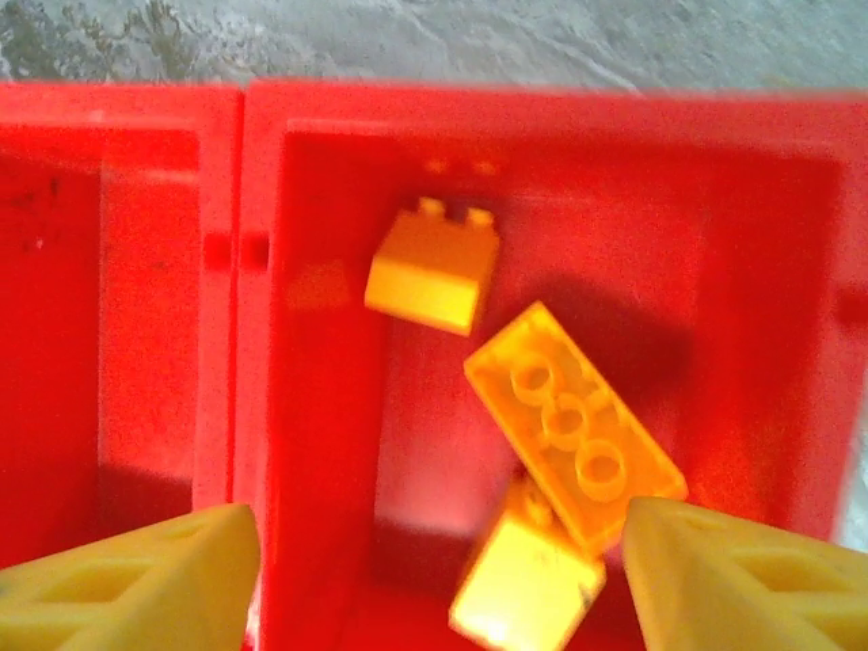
shift to point the gripper at the yellow brick at [529, 590] (centimetres; positive means right and up) = [2.6, -6.1]
gripper advance to level with the yellow brick at [529, 590] (centimetres) = 3.4
